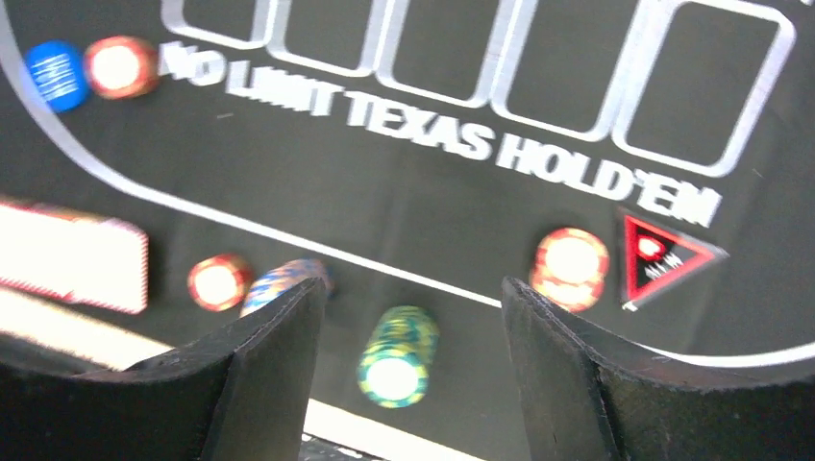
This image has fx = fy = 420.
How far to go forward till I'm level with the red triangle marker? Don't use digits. nine centimetres
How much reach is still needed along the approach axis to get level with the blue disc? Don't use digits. twenty-three centimetres
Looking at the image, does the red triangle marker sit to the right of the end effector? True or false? true
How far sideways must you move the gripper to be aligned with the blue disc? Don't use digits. twenty-seven centimetres left
